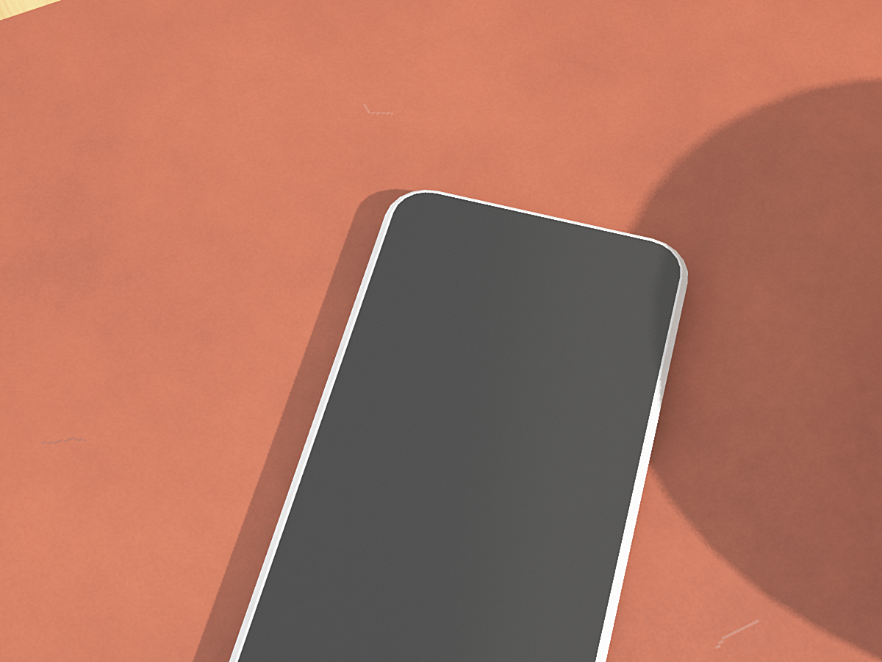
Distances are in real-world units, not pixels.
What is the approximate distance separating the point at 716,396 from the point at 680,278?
2.9cm

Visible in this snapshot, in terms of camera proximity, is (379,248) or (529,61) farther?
(529,61)

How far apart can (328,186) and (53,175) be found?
0.223 feet

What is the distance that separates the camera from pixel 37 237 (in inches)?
15.23

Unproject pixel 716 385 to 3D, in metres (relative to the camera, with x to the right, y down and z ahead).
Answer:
(0.063, 0.013, 0.369)

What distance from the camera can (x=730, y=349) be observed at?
37.4 cm

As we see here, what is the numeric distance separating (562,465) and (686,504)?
2.9cm

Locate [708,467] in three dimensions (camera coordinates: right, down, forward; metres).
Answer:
(0.059, 0.030, 0.357)

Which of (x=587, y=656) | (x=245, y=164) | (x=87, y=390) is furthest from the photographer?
(x=245, y=164)

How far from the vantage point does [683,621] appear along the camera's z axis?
33.8 cm

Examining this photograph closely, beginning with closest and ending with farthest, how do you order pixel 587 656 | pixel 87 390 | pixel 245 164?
pixel 587 656 < pixel 87 390 < pixel 245 164

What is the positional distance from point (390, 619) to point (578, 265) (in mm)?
98

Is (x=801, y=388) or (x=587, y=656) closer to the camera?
(x=587, y=656)

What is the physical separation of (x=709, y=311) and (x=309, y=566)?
0.376ft

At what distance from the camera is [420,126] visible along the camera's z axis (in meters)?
0.408

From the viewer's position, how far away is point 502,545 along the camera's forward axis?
337 mm

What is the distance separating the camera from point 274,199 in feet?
1.294

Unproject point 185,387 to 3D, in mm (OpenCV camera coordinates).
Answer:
(-58, 13, 365)

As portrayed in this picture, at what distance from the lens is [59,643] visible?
1.089ft

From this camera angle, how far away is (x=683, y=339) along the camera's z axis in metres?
0.375

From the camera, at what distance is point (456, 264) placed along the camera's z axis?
1.231ft
